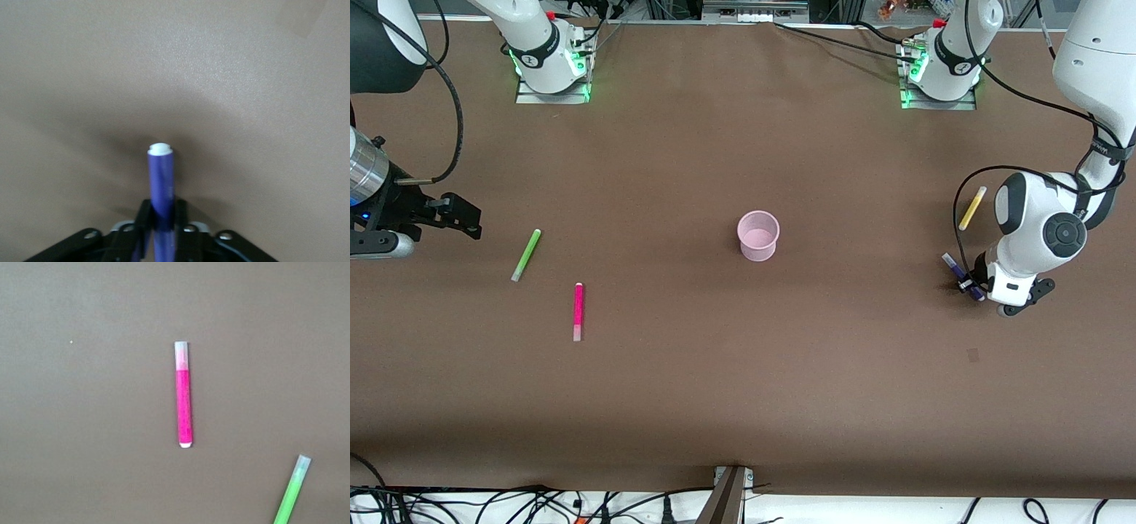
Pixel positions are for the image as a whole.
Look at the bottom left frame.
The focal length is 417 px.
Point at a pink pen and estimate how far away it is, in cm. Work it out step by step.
Position in the image: (182, 394)
Edges: (181, 341), (186, 446)
Size in pixels = sqrt((186 - 181)^2 + (446 - 341)^2) = 105 px
Physical size ≈ 13.1 cm
Distance = focal length * physical size / size in pixels = 417 * 13.1 / 105 = 52.0 cm
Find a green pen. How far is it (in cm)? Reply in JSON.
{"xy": [288, 505], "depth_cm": 52.6}
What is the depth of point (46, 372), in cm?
52.7
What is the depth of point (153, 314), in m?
0.52
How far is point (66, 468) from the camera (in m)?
0.54
